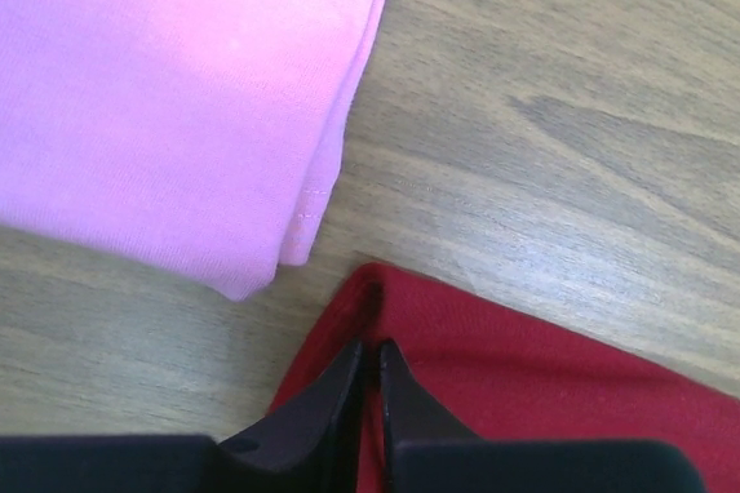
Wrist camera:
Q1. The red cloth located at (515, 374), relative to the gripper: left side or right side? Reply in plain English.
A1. Horizontally, the red cloth located at (515, 374) is offset from the gripper to the right.

